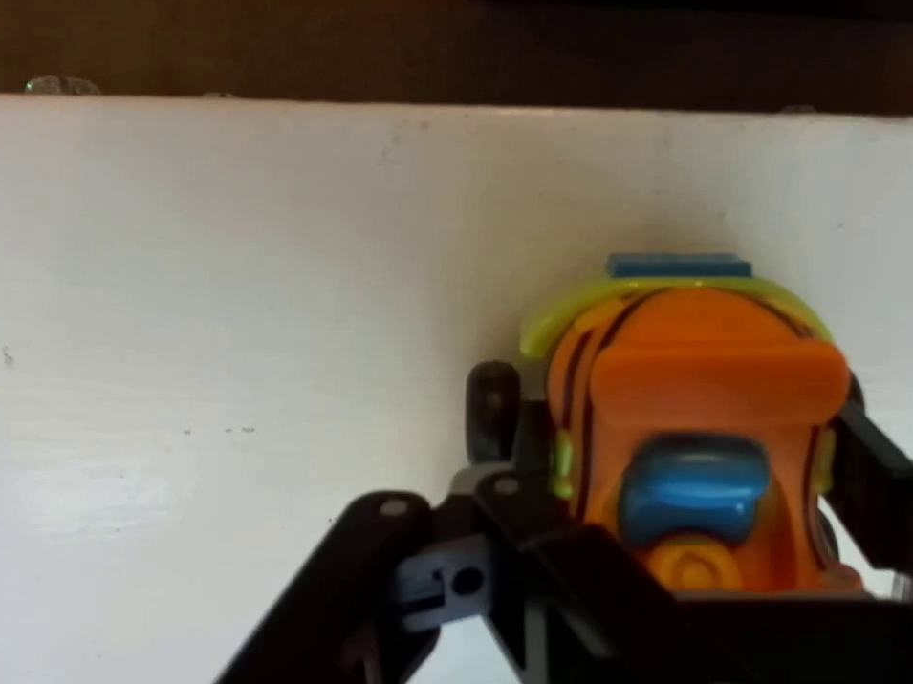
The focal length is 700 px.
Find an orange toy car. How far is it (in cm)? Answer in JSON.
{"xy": [675, 434], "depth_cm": 13.7}
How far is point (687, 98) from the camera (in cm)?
90.7
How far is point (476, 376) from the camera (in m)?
0.163
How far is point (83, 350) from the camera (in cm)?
17.1
